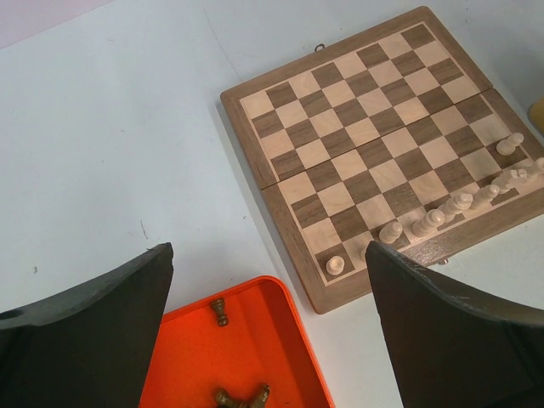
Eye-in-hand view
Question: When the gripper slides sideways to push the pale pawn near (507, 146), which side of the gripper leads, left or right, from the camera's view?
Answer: right

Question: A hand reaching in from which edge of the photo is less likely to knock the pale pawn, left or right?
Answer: left

